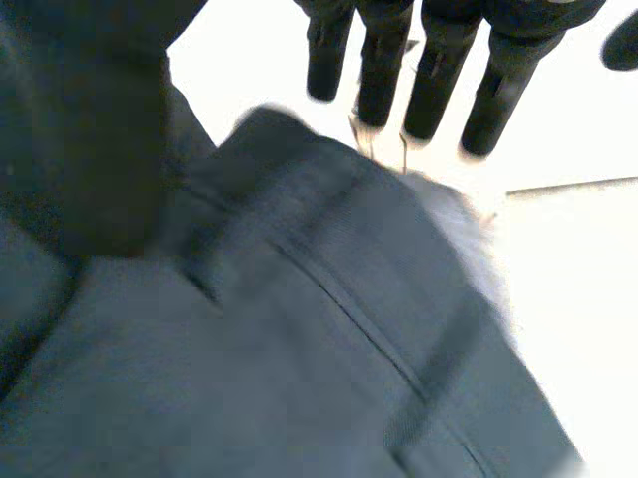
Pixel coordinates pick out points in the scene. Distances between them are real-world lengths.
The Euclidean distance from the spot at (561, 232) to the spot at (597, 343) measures 23 cm.
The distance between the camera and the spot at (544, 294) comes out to 69 cm.
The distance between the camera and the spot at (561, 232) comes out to 75 cm.
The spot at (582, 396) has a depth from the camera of 58 cm.
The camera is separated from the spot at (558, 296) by 68 cm.
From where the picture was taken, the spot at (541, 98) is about 68 cm away.
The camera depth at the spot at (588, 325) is 63 cm.
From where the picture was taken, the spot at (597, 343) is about 61 cm away.
